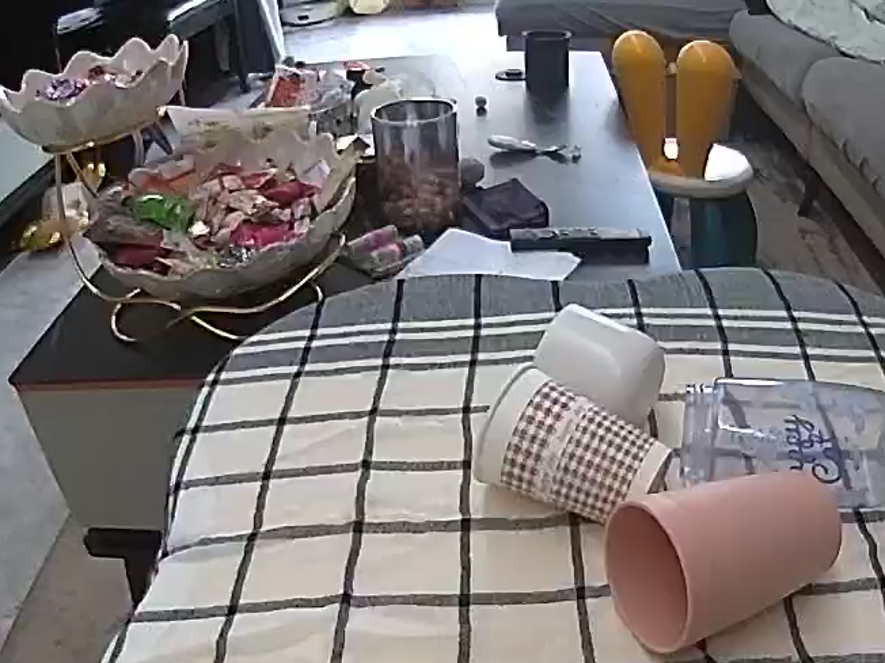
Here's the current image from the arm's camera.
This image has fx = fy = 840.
Would a small pan to the right move the white cup at (585, 353) closer to the edge of the picture?
No.
Would a robot that believes the pink cup at (714, 555) is further left than the houndstooth paper cup at (549, 445) in this view be mistaken?
Yes.
